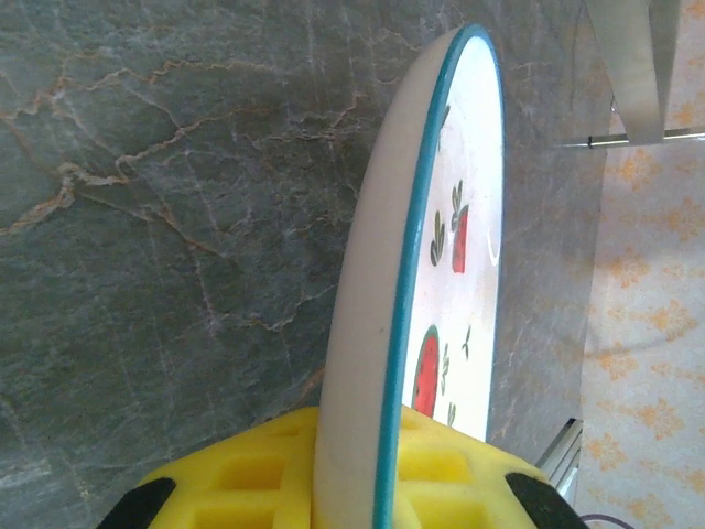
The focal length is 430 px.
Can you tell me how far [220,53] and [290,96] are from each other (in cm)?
2.7

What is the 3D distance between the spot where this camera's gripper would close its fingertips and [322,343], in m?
0.072

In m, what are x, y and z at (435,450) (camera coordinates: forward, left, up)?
(0.071, -0.015, -0.030)

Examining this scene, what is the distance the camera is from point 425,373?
0.155 metres

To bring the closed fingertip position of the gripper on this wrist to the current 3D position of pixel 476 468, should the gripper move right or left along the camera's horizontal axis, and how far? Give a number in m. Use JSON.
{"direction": "right", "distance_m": 0.018}

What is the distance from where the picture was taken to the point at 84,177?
9.5cm

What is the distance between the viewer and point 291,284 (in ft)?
0.487

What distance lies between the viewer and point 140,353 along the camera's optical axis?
4.31 inches

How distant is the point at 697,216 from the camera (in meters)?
0.586

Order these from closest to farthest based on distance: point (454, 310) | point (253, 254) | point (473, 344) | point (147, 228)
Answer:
point (147, 228)
point (253, 254)
point (454, 310)
point (473, 344)

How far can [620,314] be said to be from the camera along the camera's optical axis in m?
0.644

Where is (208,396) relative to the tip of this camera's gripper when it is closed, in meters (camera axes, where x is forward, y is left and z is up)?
(0.033, 0.042, -0.004)

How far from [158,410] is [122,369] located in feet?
0.053

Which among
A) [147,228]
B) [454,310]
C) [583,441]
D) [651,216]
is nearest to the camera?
[147,228]

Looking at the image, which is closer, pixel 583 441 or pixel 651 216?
pixel 651 216

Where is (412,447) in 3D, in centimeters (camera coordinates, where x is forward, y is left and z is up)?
(7.1, -1.1, -3.0)

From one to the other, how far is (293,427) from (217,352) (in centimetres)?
5.6

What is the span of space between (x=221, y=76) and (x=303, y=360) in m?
0.097

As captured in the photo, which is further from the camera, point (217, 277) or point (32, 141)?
point (217, 277)

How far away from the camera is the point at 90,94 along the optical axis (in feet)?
0.311

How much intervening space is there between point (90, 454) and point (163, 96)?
0.089 meters

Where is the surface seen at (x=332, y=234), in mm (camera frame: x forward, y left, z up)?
(162, 6, 12)

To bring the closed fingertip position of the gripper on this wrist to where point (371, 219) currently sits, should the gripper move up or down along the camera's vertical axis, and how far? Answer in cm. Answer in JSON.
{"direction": "up", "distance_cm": 4.2}

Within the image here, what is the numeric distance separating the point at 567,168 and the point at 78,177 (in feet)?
1.464

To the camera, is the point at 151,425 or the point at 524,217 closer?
the point at 151,425

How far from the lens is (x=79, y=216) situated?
0.096 metres

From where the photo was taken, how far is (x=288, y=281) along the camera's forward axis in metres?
0.147
